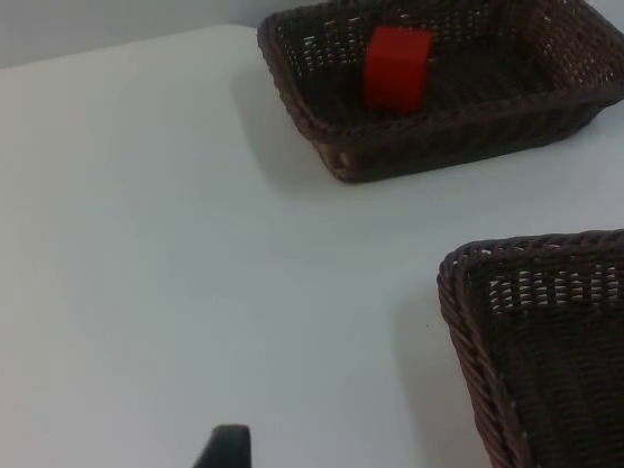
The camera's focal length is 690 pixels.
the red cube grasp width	5 centimeters
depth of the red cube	57 centimeters
